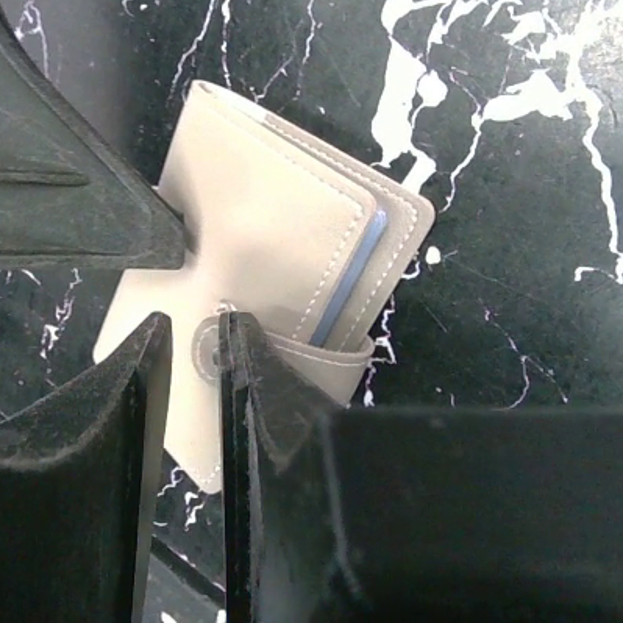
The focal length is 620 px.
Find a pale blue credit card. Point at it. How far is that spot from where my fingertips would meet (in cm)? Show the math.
Where the fingertips would meet: pixel (194, 323), depth: about 14.9 cm
Pale blue credit card: pixel (377, 225), depth: about 15.3 cm
Forward = object depth - fingertip depth = 15.3 - 14.9 = 0.4 cm
Right of the fingertips: about 4.5 cm
Down from the fingertips: about -2.4 cm
Distance = sqrt(forward^2 + right^2 + down^2) = sqrt(0.4^2 + 4.5^2 + (-2.4)^2) = 5.1 cm
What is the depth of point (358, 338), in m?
0.17
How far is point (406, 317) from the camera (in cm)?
17.0
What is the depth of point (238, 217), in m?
0.17
